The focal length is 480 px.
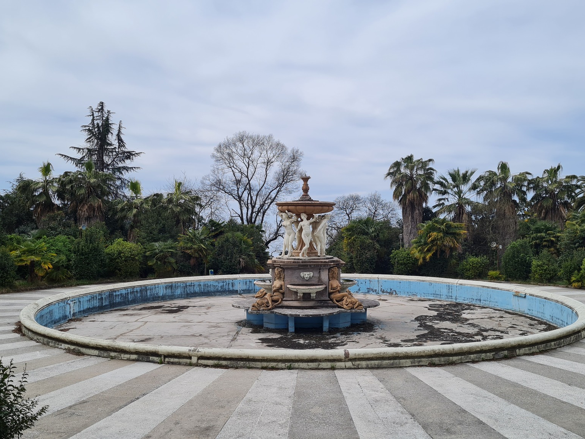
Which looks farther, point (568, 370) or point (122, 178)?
point (122, 178)

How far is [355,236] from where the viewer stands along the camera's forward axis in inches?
1271

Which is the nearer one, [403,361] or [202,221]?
[403,361]

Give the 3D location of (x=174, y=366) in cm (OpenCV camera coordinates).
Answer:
(-228, 284, 930)

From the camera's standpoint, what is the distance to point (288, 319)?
14.2 m

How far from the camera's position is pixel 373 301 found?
1589cm

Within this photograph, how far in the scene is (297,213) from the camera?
16282 millimetres

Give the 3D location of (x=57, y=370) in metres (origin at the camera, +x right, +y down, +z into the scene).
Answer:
(-4.38, 2.81, 9.00)

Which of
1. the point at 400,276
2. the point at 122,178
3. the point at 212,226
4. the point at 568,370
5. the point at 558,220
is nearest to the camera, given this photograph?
the point at 568,370

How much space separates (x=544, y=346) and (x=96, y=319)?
1381 cm

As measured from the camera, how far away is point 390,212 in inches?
1887

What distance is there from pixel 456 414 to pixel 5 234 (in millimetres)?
31876

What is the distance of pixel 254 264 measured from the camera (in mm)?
30846

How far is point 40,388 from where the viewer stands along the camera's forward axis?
783 centimetres

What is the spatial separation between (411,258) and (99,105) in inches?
1481

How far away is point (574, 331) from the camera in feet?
36.6

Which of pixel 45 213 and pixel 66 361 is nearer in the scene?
pixel 66 361

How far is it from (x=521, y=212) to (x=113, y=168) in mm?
39363

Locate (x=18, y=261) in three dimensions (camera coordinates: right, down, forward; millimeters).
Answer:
(-12918, 1991, 22873)

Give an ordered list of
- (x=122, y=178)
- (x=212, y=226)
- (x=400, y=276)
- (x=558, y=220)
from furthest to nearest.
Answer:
(x=122, y=178), (x=558, y=220), (x=212, y=226), (x=400, y=276)

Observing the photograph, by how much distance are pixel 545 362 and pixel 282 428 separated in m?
6.13

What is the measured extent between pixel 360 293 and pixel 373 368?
14.9 metres

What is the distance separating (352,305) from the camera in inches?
592
